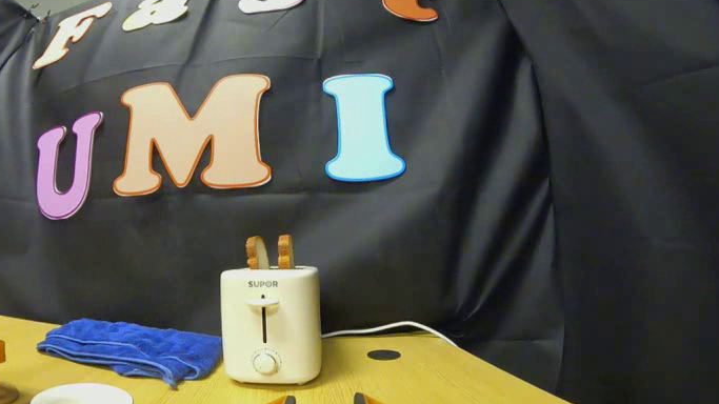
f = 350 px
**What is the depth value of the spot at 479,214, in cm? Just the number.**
73.9

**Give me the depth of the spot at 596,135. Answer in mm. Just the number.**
582

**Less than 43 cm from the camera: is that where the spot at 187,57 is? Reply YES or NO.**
NO.

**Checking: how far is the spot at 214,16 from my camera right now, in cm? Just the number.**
82.7

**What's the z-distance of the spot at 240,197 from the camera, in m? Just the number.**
0.741

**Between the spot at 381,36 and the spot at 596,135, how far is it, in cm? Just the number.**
62.8

